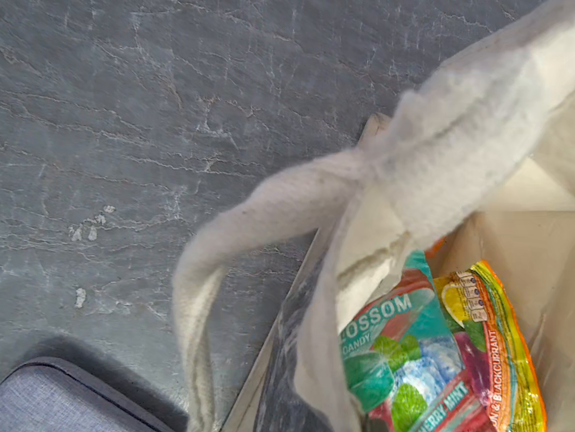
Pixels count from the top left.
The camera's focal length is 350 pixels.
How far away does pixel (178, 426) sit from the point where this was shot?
31.8 centimetres
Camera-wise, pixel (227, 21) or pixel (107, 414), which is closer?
pixel (107, 414)
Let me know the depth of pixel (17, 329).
30.3 centimetres
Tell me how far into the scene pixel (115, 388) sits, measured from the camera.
31.2 centimetres
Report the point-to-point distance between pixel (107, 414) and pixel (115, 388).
3.2 centimetres
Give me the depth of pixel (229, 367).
32.4 centimetres
